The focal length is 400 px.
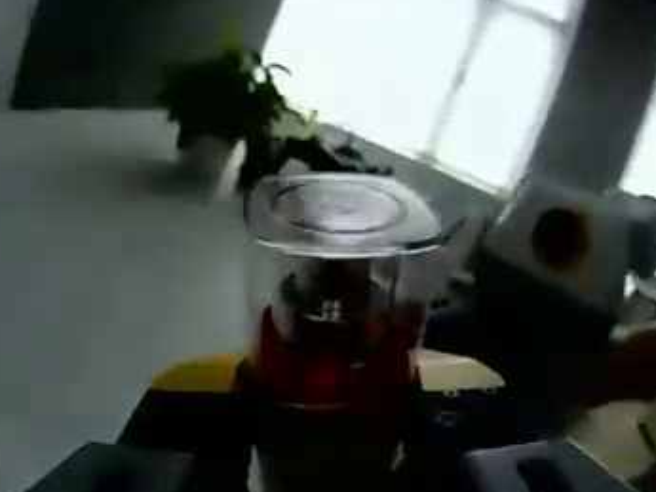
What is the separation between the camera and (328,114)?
88.05 inches

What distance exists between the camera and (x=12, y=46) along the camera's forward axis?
5.998 ft

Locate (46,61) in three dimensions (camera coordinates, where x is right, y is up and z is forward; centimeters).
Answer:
(-218.6, 133.6, 230.5)

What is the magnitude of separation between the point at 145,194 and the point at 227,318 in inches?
15.24

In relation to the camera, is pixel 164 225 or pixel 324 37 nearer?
pixel 164 225

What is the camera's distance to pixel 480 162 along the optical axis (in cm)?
213.7

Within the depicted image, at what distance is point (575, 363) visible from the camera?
6.03 inches

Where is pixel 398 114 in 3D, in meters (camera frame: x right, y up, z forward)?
(0.402, 0.727, 2.156)

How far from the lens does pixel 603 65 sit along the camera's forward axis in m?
1.725

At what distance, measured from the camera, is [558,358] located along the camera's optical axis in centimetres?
15.7

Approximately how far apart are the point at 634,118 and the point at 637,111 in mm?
55

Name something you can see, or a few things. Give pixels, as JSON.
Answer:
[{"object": "clear overcap", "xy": [335, 257]}]

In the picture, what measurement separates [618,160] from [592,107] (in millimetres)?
358

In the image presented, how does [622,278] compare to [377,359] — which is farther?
[622,278]

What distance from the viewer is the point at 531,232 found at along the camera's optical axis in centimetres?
16.3

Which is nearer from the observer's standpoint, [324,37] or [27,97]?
[324,37]

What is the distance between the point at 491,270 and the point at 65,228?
2.002 feet

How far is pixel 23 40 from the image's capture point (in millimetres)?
1891
